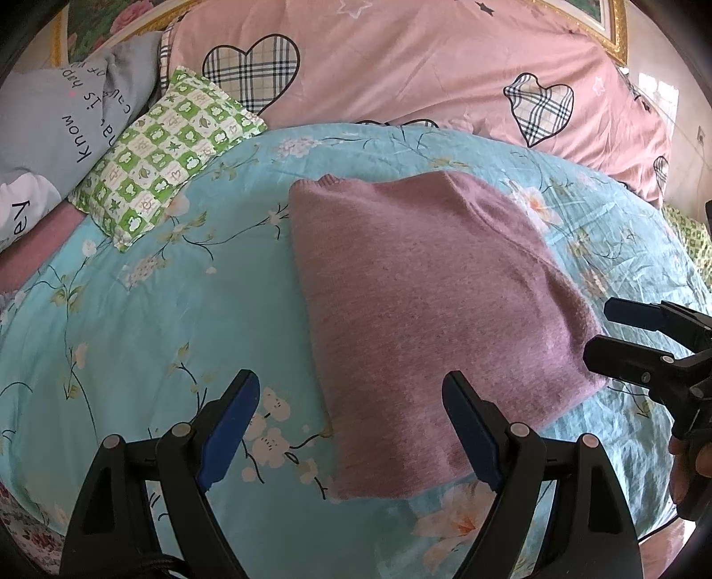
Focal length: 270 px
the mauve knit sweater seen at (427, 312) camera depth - 17 cm
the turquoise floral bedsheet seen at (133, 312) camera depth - 24 cm
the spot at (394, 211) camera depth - 26 cm
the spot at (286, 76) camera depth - 39 cm
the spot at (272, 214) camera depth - 34 cm
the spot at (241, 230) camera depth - 32 cm
